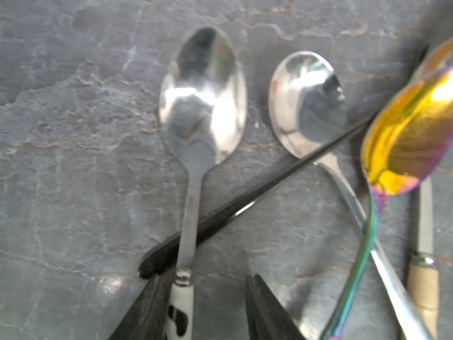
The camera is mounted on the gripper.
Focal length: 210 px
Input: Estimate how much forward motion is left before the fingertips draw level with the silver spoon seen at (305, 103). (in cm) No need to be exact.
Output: Roughly 4 centimeters ahead of the tips.
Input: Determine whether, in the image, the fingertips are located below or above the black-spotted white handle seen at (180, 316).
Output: The fingertips appear above the black-spotted white handle seen at (180, 316) in the image.
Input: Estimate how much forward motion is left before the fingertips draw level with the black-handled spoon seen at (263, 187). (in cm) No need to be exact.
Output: Roughly 2 centimeters ahead of the tips.
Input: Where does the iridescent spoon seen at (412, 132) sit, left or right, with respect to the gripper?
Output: That's right.
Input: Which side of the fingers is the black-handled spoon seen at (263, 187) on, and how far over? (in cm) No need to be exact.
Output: Approximately 3 centimeters right.
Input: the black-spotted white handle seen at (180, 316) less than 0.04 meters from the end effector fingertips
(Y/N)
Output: Y
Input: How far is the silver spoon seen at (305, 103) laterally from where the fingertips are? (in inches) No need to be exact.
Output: Around 2 inches right.
